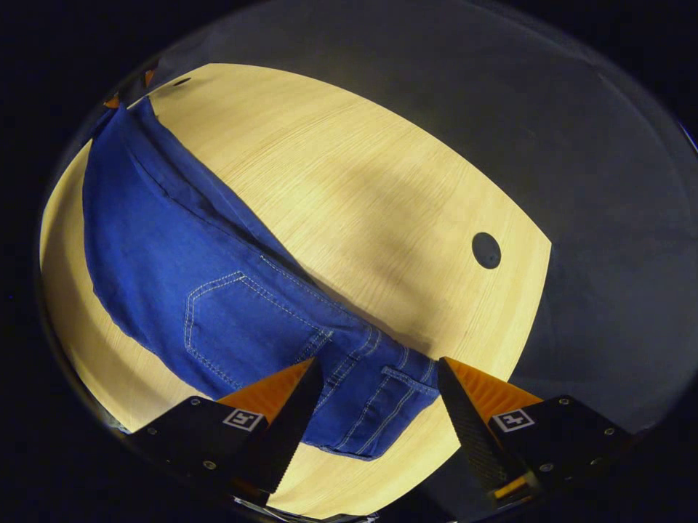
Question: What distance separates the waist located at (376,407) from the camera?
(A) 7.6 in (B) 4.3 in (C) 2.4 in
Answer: A

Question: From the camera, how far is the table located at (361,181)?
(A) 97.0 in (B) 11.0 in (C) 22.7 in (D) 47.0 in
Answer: B

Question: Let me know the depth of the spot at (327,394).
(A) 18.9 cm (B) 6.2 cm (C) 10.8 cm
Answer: A

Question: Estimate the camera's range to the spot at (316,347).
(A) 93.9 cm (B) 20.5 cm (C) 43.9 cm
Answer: B

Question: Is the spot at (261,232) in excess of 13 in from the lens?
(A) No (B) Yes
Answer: A

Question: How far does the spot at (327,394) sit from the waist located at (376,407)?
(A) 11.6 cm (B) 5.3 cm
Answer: B

